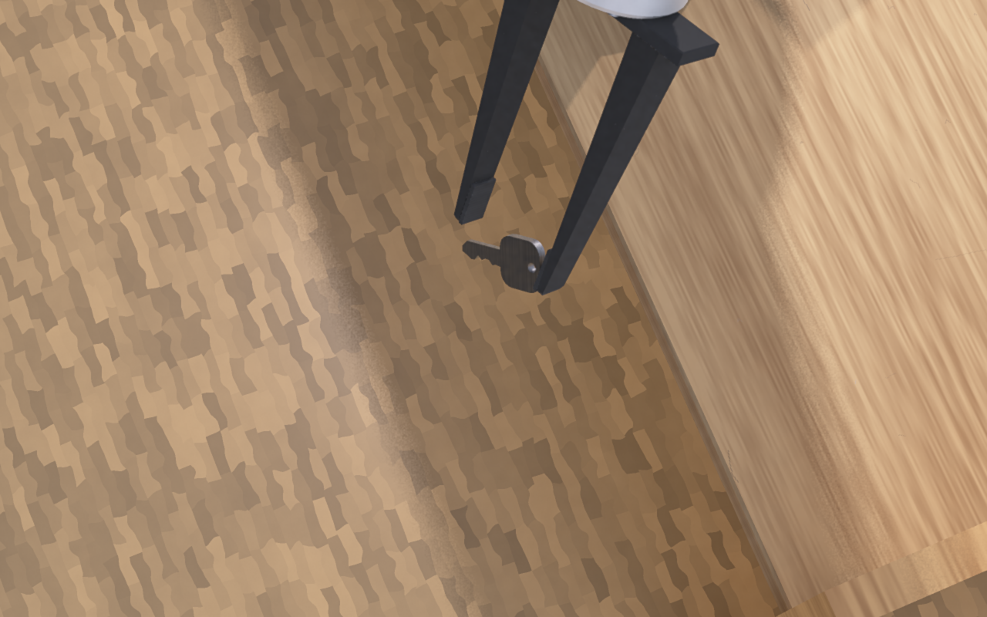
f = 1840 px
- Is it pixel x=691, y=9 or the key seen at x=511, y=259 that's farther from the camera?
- Pixel x=691, y=9.
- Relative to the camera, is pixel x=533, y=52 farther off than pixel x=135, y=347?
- No.
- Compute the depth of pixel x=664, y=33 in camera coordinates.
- 628 mm.
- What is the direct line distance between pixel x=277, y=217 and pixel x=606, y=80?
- 766 mm.
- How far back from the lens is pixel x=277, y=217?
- 1778 mm.
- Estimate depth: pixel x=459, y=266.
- 1765 mm.
